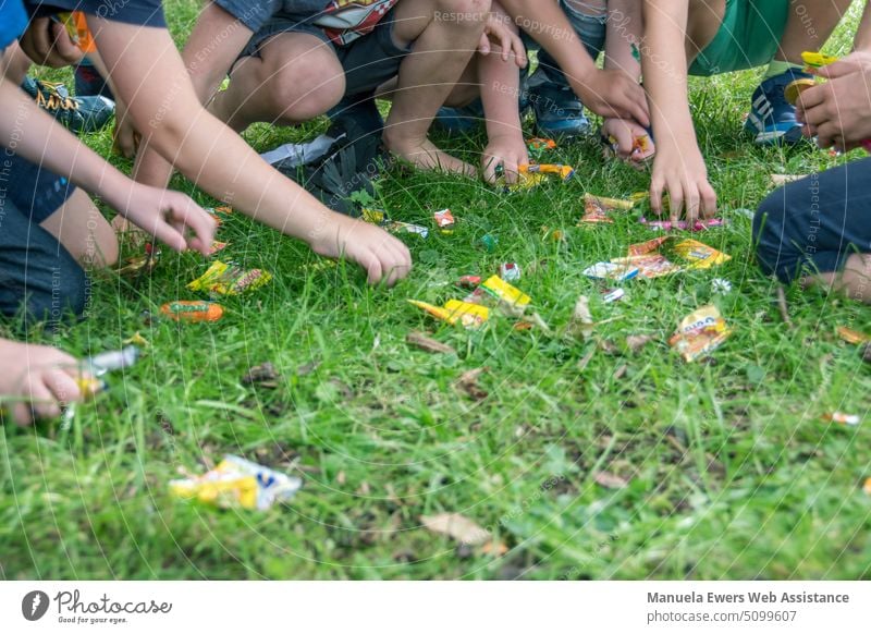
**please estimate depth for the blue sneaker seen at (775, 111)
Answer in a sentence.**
The blue sneaker seen at (775, 111) lies at roughly 207 cm from the camera.

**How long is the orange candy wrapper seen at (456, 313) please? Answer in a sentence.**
The estimated length of the orange candy wrapper seen at (456, 313) is 10 cm.

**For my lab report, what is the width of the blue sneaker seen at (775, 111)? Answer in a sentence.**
The width of the blue sneaker seen at (775, 111) is 7 cm.

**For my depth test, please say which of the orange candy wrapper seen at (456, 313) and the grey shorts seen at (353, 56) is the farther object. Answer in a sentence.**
Between the orange candy wrapper seen at (456, 313) and the grey shorts seen at (353, 56), the more distant from the lens is the grey shorts.

